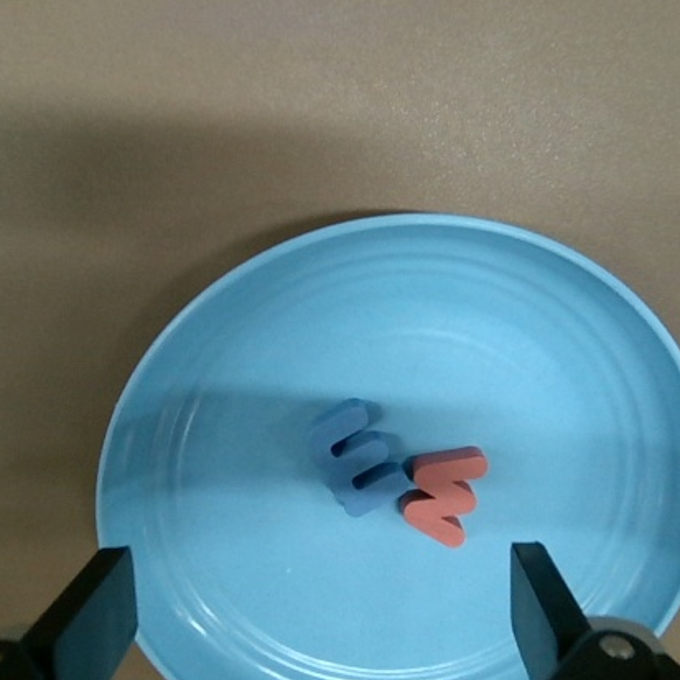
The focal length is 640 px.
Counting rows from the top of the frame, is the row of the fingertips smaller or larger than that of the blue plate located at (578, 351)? Larger.
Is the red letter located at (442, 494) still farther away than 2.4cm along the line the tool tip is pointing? Yes.
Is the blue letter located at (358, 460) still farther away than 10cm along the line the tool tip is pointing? No.
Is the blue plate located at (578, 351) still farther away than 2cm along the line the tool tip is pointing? Yes.
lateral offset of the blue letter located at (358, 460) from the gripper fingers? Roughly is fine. Right 1cm.
